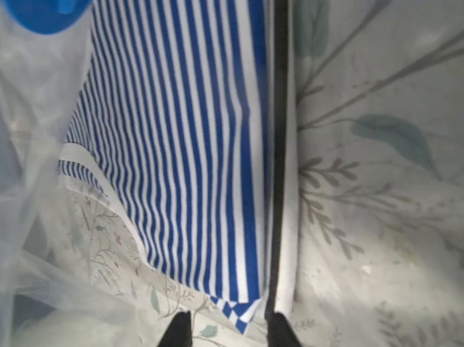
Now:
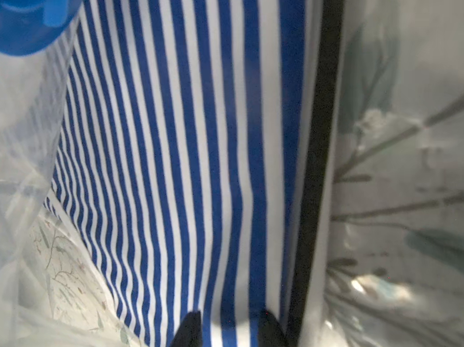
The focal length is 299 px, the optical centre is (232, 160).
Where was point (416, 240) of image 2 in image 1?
[357, 128]
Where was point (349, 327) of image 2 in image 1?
[322, 218]
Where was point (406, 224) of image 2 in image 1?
[349, 116]
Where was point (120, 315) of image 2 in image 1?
[150, 260]
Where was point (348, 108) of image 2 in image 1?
[302, 39]
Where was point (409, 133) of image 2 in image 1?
[342, 46]
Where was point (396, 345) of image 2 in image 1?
[355, 222]
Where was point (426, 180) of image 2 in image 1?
[356, 78]
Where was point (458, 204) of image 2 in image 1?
[378, 91]
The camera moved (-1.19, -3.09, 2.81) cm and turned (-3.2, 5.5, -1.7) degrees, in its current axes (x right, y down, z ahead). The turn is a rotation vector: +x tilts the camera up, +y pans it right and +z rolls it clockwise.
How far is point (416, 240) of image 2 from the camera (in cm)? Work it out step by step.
Match in image 1: (357, 128)
Lens distortion: small
Without the rotation = (357, 128) rotated by (3.2, -5.5, 1.7) degrees = (326, 116)
Parallax in y = 116 - 240 = -124 px
Pixels from centre = 116 - 160 = -44 px
Depth = (focal length * move down - pixels from centre * move ahead) / parallax = (299 * (-3.09) - (-44) * 2.81) / (-124) = (-923.91 - (-123.64)) / (-124) = -800.27 / (-124) = 6.5 cm
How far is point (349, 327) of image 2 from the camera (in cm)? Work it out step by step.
Match in image 1: (322, 218)
Lens distortion: small, but non-square pixels can throw off triangulation
Depth by eye ≈ 8.8 cm
